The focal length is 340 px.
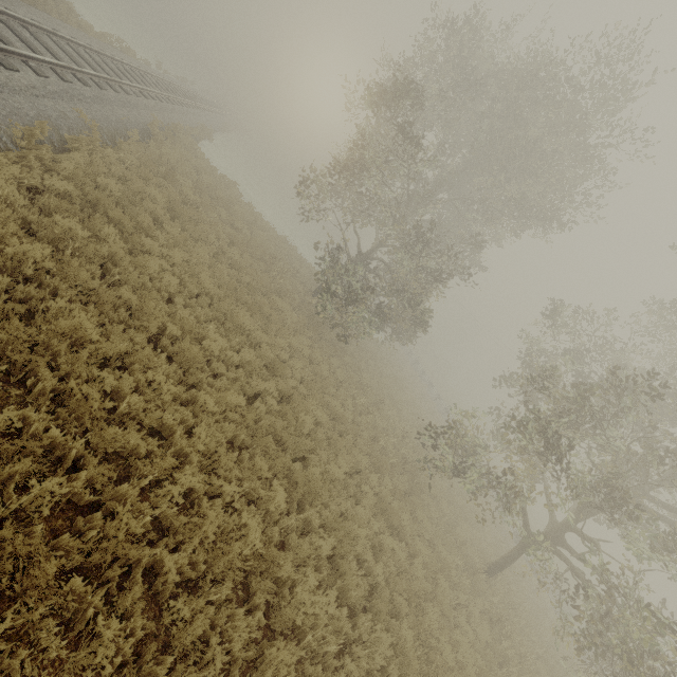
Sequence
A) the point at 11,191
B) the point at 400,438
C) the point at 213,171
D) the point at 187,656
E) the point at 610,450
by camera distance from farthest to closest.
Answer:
the point at 213,171 > the point at 400,438 > the point at 610,450 > the point at 11,191 > the point at 187,656

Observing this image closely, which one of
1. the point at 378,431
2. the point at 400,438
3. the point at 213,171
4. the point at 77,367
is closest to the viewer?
the point at 77,367

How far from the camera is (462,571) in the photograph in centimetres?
1273

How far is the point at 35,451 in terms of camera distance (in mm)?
4160

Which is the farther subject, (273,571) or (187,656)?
(273,571)

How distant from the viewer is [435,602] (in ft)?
30.4

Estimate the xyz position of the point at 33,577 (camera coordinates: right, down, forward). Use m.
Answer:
(-2.99, 2.34, 3.32)

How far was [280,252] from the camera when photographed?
2194cm

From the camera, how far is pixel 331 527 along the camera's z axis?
770cm

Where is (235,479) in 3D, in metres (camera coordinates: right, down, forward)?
(-2.06, 2.83, 6.77)

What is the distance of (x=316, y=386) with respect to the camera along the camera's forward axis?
12156 millimetres

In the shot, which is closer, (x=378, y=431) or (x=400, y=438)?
(x=378, y=431)

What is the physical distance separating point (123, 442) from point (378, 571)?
6.41 meters

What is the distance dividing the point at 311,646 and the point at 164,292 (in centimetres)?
794

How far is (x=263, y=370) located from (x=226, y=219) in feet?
31.9

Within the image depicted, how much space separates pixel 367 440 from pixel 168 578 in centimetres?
880

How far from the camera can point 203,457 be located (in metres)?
6.52

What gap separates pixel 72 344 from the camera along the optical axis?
5.67 meters

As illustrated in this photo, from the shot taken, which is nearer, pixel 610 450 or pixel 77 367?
pixel 77 367
